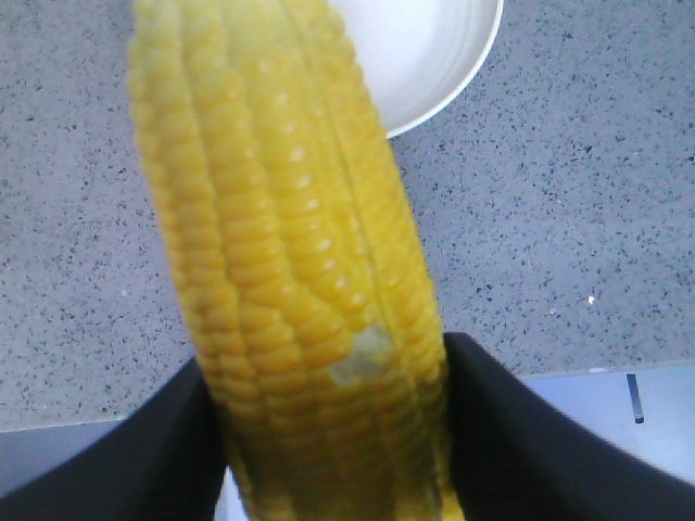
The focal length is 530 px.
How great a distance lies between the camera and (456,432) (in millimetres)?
80

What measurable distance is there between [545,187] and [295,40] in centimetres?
24.2

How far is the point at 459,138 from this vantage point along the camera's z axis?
30.0 cm

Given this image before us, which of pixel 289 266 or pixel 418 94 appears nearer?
pixel 289 266

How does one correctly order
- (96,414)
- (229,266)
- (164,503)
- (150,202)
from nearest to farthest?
(164,503) → (229,266) → (96,414) → (150,202)

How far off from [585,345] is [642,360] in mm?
29

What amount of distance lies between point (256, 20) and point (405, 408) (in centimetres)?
6.7

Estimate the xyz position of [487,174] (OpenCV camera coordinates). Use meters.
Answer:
(0.084, -0.035, 0.296)

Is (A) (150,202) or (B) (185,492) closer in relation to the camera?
(B) (185,492)

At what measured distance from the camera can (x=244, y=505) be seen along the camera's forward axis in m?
0.092

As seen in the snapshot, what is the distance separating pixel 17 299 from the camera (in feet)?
0.945

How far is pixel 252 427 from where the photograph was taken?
0.291 feet

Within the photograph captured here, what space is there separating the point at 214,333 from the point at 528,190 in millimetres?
245

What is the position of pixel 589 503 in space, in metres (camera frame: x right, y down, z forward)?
(0.029, 0.030, 0.061)

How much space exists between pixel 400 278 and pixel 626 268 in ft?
0.782

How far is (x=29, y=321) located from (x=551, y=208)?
0.933 feet

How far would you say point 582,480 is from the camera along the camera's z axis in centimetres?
6.6

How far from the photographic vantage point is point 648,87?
0.304 meters

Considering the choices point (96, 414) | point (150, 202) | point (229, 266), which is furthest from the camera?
point (150, 202)

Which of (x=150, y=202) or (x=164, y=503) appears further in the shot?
(x=150, y=202)

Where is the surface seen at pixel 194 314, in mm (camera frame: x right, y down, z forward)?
(-23, 13, 88)

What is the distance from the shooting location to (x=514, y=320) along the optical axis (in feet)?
0.910

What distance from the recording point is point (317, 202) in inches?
3.28
